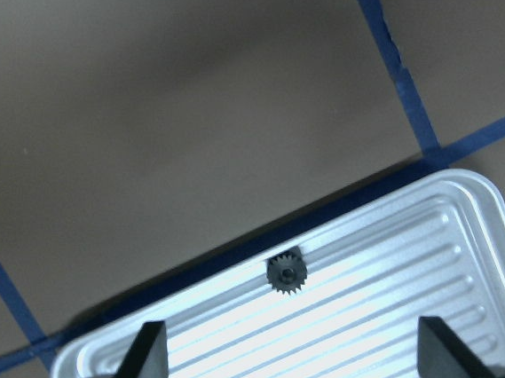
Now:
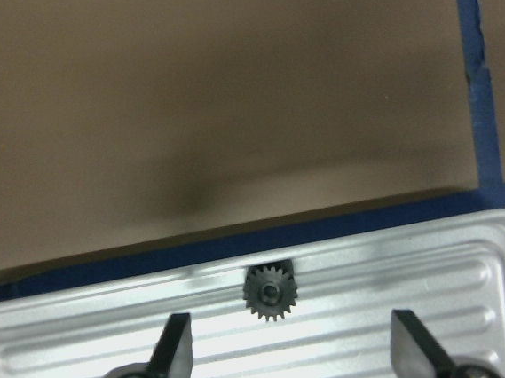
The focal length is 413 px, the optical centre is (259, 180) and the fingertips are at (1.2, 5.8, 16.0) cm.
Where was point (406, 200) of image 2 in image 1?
[371, 181]
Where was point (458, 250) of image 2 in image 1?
[420, 207]
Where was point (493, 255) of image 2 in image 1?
[448, 204]
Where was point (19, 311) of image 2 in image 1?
[112, 332]
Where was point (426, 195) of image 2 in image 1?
[386, 173]
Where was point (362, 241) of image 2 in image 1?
[346, 219]
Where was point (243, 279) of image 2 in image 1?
[266, 269]
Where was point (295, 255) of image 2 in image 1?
[299, 242]
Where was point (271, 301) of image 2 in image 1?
[289, 280]
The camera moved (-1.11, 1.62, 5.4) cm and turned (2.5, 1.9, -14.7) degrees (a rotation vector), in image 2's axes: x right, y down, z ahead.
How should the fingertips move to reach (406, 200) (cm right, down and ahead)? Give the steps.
Same point in image 1: (371, 181)
Lens distortion: small
Corrected for the turn = (371, 181) rotated by (-2.5, -1.9, 14.7) degrees = (351, 225)
Shift in x = 351 - 406 = -55 px
Pixels from centre = 351 - 259 = 92 px
Depth = (focal length * move right - pixels from centre * move ahead) / shift = (413 * (-1.11) - 92 * 5.4) / (-55) = (-458.43 - 496.8) / (-55) = -955.23 / (-55) = 17.4 cm
Right of the camera = (x - centre x) * depth / focal length = (406 - 259) * 17.4 / 413 = 6.2 cm
Down from the camera = (y - centre y) * depth / focal length = (200 - 180) * 17.4 / 413 = 0.8 cm
From the fingertips = (right, down, depth) - fingertips = (6.2, 0.8, 17.4) - (1.2, 5.8, 16.0) = (5.0, -5.0, 1.4) cm
Between the fingers? no
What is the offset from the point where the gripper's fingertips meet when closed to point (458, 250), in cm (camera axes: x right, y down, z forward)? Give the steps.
Same point in image 1: (420, 207)
Lens distortion: small
Corrected for the turn = (420, 207) rotated by (-2.5, -1.9, 14.7) degrees = (391, 263)
Shift in x = 391 - 458 = -67 px
Pixels from centre = 391 - 259 = 132 px
Depth = (focal length * move right - pixels from centre * move ahead) / shift = (413 * (-1.11) - 132 * 5.4) / (-67) = (-458.43 - 712.8) / (-67) = -1171.23 / (-67) = 17.5 cm
Right of the camera = (x - centre x) * depth / focal length = (458 - 259) * 17.5 / 413 = 8.4 cm
Down from the camera = (y - centre y) * depth / focal length = (250 - 180) * 17.5 / 413 = 3.0 cm
From the fingertips = (right, down, depth) - fingertips = (8.4, 3.0, 17.5) - (1.2, 5.8, 16.0) = (7.2, -2.8, 1.5) cm
Between the fingers? no
